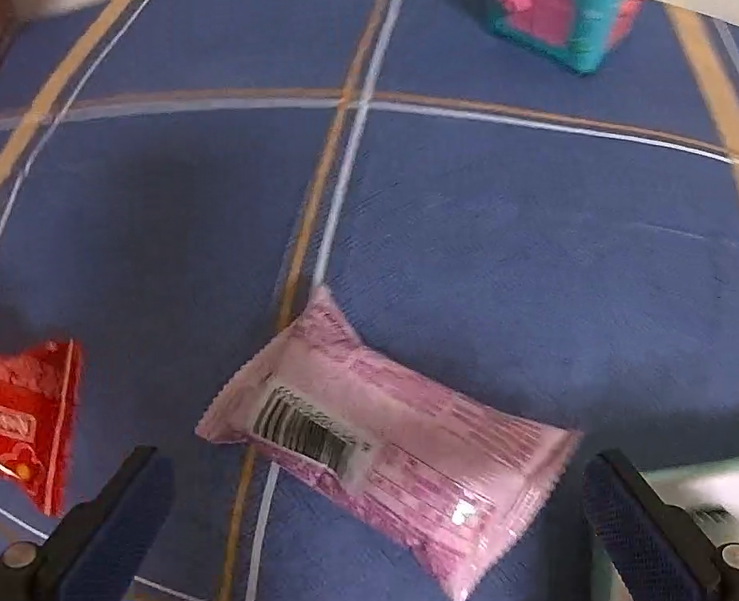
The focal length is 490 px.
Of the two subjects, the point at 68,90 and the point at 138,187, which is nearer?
the point at 138,187

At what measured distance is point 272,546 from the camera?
15.2 cm

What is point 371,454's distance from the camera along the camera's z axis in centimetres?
13.0

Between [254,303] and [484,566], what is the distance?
0.414ft

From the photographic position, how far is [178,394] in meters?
0.176

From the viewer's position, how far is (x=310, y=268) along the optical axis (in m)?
0.192

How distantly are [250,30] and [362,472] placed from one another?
26.3 cm

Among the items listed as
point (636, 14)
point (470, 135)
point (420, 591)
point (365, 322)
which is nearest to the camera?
point (420, 591)

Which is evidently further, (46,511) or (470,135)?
(470,135)

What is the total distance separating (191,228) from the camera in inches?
8.09

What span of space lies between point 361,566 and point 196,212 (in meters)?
0.160

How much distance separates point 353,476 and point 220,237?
0.394 ft

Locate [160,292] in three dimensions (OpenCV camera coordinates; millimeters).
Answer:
(-88, -3, 194)

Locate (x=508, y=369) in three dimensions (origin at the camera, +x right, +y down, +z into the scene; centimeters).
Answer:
(4.9, 2.5, 16.9)

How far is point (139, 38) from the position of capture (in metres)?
0.279

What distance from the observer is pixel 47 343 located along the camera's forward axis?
0.179 metres

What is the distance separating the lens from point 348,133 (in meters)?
0.218
